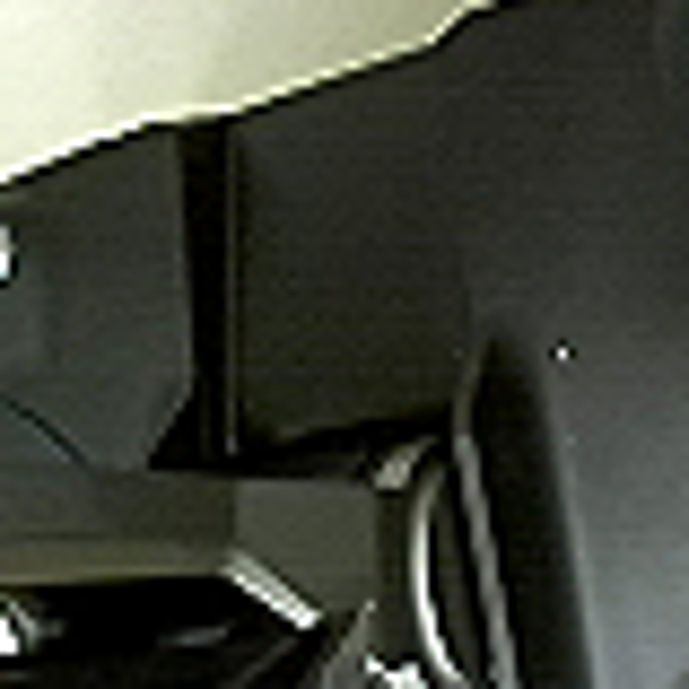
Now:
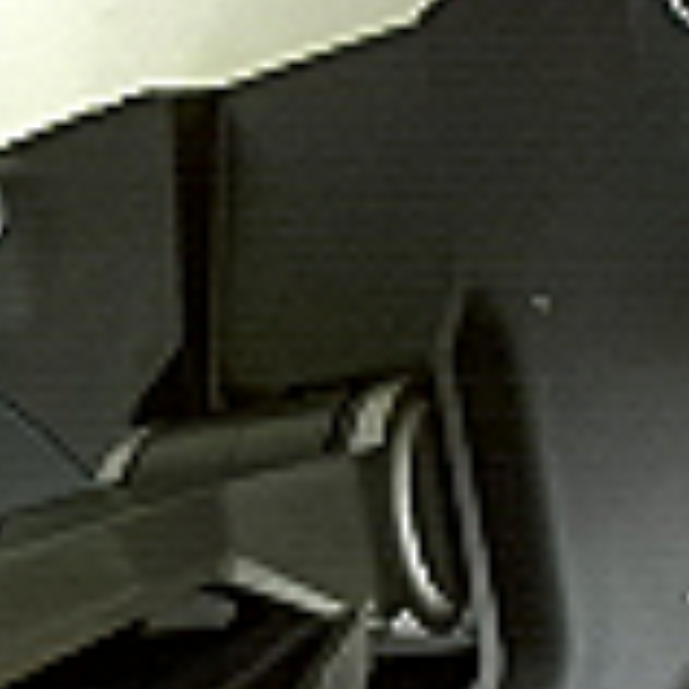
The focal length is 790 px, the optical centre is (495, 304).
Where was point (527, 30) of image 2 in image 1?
[548, 62]
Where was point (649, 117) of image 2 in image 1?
[679, 157]
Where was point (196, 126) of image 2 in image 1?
[204, 155]
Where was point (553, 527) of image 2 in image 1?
[580, 595]
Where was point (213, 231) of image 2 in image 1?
[225, 266]
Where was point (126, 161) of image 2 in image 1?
[134, 195]
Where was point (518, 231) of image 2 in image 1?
[541, 278]
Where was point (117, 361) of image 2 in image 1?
[130, 404]
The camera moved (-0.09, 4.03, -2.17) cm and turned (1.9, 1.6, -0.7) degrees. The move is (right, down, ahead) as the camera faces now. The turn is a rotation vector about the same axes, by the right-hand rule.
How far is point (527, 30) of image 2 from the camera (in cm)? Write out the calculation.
In image 1: (548, 62)
Lens distortion: small
With the camera's turn undone = (548, 62) rotated by (-1.9, -1.6, 0.7) degrees = (528, 91)
Shift in y = 91 - 30 = 61 px
Pixels from centre = 91 - 304 = -213 px
Depth = (focal length * move down - pixels from centre * move ahead) / shift = (790 * 4.03 - (-213) * (-2.17)) / 61 = (3183.7 - 462.21) / 61 = 2721.49 / 61 = 44.6 cm
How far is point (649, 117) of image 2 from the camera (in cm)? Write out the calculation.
In image 1: (679, 157)
Lens distortion: small
With the camera's turn undone = (679, 157) rotated by (-1.9, -1.6, 0.7) degrees = (657, 187)
Shift in y = 187 - 117 = 70 px
Pixels from centre = 187 - 304 = -117 px
Depth = (focal length * move down - pixels from centre * move ahead) / shift = (790 * 4.03 - (-117) * (-2.17)) / 70 = (3183.7 - 253.89) / 70 = 2929.81 / 70 = 41.9 cm
